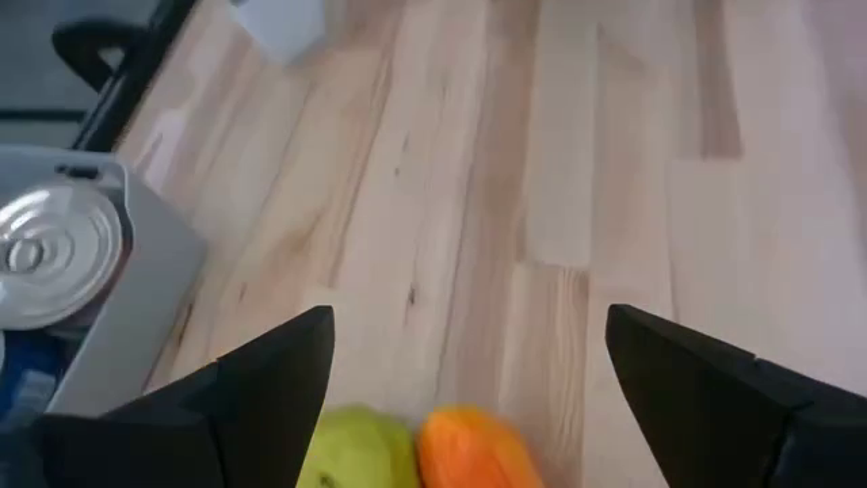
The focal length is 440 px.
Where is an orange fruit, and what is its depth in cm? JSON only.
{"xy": [473, 448], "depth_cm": 18.7}
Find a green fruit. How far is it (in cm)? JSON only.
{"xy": [355, 448], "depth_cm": 18.3}
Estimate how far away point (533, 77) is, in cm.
33.5
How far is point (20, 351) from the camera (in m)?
0.234
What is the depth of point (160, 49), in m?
0.434
